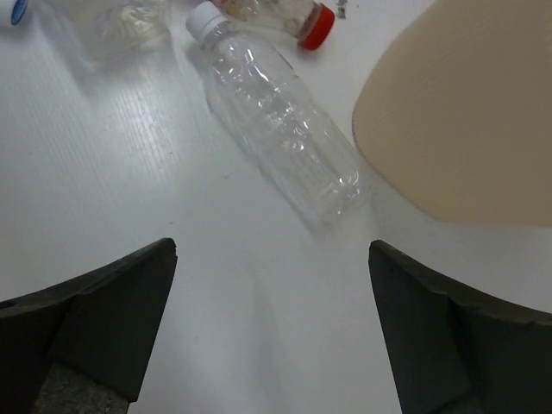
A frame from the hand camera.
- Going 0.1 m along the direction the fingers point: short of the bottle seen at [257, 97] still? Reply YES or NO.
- YES
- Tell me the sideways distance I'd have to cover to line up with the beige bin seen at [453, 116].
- Right 0.13 m
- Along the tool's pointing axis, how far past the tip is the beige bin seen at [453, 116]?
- 0.12 m
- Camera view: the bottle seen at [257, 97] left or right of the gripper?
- Left
